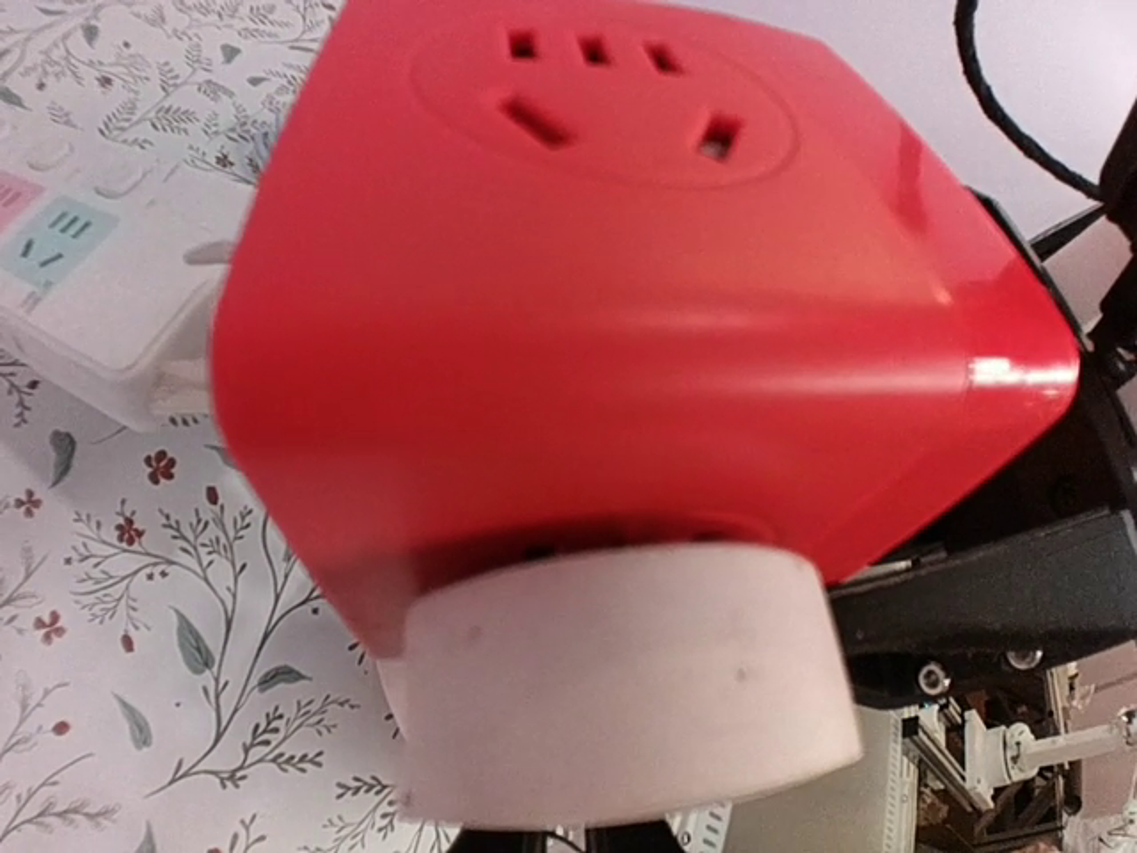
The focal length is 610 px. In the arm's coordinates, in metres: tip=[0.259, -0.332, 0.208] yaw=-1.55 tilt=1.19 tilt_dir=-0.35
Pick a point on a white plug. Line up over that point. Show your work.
White plug: pixel (613, 685)
Going straight down, the gripper lands at: (251, 735)
Offset right in the picture ≈ -0.042 m (measured in the arm's xy plane; from this camera angle, the point appears right of the landing spot)
Offset up in the picture ≈ -0.003 m
Picture right, in the arm's axes = (cos(yaw), sin(yaw)) = (cos(-1.55), sin(-1.55)) = (0.021, -1.000)
Picture up, in the arm's axes = (-sin(yaw), cos(yaw)) = (1.000, 0.021)
Move = offset right · picture right + offset up · picture up = -0.042 · (0.021, -1.000) + (-0.003) · (1.000, 0.021) = (-0.004, 0.042) m
Target = tip + move = (0.259, -0.332) + (-0.004, 0.042) = (0.255, -0.290) m
Length of the move = √((-0.004)² + 0.042²) = 0.042 m
Lined up before the move (within 0.02 m)? 0.042 ≥ 0.02, so no
